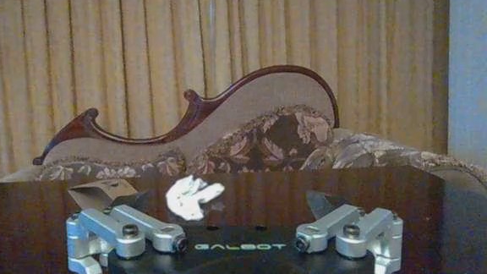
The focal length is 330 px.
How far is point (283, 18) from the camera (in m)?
2.30
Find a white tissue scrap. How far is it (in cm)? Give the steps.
Position in the image: (188, 192)
Edges: (175, 182), (204, 203)
Span in the image = √((204 − 175)² + (203 − 182)²) = 36 px
Physical span ≈ 5.5 cm
Distance = focal length × physical span / span in the image = 330 × 5.5 / 36 = 50.4 cm
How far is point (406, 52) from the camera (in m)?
2.32
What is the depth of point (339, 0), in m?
2.28
